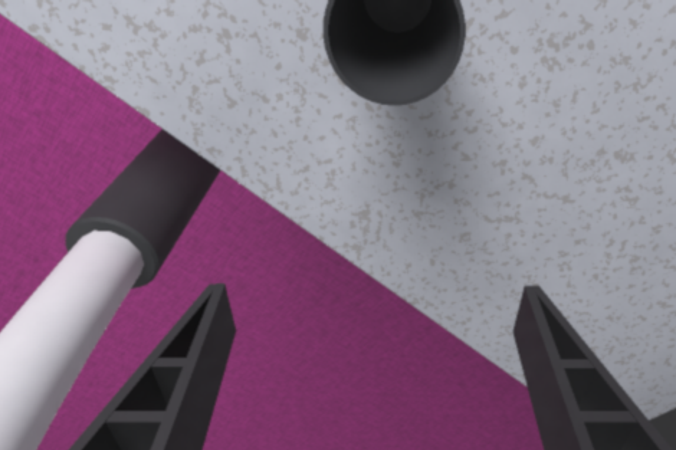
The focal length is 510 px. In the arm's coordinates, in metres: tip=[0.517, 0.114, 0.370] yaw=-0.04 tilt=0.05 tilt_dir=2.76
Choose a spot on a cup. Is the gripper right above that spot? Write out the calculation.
Cup: pixel (394, 46)
Spot straight below the gripper: (399, 3)
Gap right in the image ~ -0.002 m
Gap up in the image ~ -0.023 m
Image right, in the arm's axes = (cos(yaw), sin(yaw)) = (cos(-0.04), sin(-0.04)) = (0.999, -0.040)
Image up, in the arm's axes = (-sin(yaw), cos(yaw)) = (0.040, 0.999)
Move = gap right * image right + gap up * image up = -0.002 * (0.999, -0.040) + (-0.023) * (0.040, 0.999) = (-0.003, -0.023) m
Target = tip + move = (0.517, 0.114) + (-0.003, -0.023) = (0.514, 0.091) m
Distance to move = sqrt((-0.003)**2 + (-0.023)**2) = 0.023 m
Lined up (within 0.02 m)? 0.023 >= 0.02, so no
